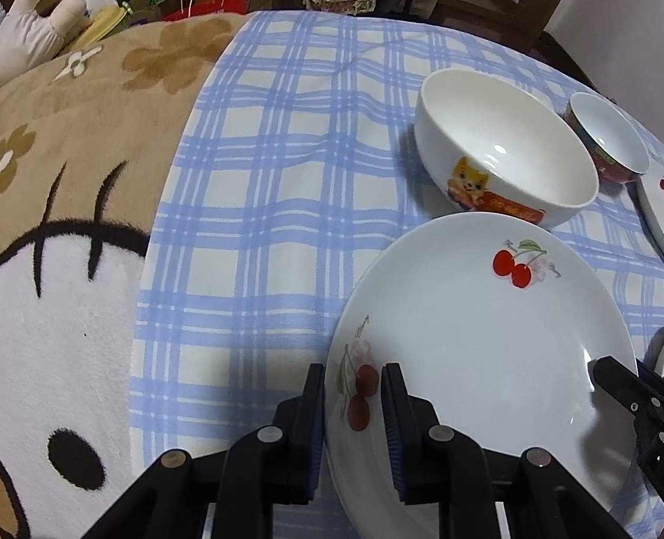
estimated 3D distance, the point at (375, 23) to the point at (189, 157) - 28.0 cm
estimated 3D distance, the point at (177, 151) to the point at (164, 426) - 17.8 cm
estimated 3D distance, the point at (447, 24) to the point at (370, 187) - 168.1 cm
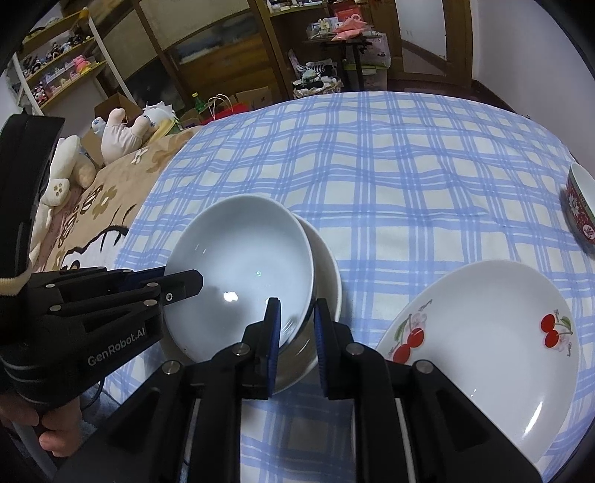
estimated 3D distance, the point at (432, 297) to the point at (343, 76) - 156.6 cm
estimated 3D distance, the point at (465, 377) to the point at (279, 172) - 28.9 cm
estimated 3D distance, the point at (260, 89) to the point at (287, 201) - 114.9 cm
